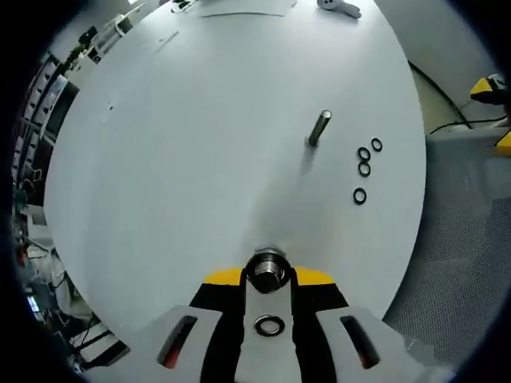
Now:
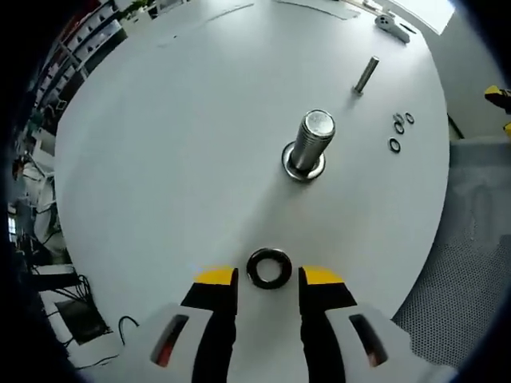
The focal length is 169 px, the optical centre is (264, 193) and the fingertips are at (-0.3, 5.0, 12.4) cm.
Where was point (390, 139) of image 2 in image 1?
[354, 190]
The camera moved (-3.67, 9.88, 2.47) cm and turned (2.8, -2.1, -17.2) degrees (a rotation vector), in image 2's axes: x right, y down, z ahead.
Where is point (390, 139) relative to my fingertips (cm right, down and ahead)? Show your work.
Match in image 1: (354, 190)
Lens distortion: too large to triangulate
Depth ~ 15.0 cm
Right of the camera ~ 14.8 cm
Down from the camera ~ -6.3 cm
From the fingertips = (right, down, depth) - fingertips = (14.8, -6.3, 15.0) - (-0.3, 5.0, 12.4) = (15.1, -11.3, 2.6) cm
Between the fingers? no
